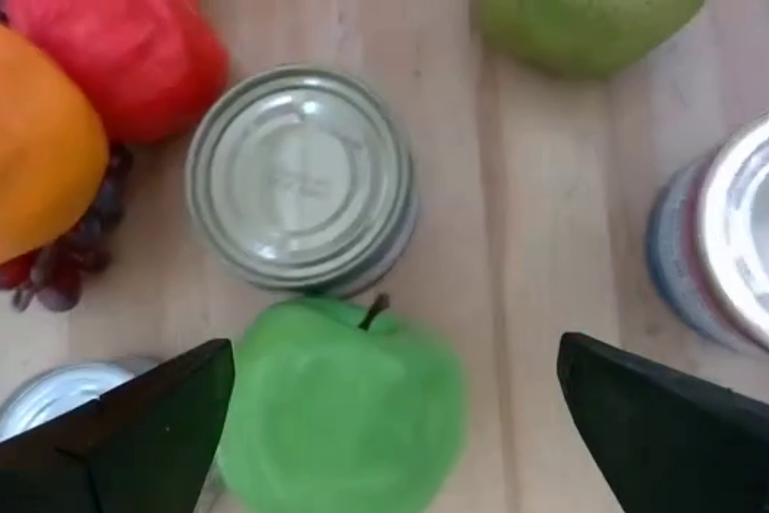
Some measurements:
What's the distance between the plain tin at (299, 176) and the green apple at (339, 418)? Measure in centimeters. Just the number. 8.0
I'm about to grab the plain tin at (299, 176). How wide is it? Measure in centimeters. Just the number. 8.0
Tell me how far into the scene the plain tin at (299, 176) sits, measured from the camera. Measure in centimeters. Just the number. 16.1
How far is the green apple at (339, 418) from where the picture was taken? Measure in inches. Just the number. 5.3
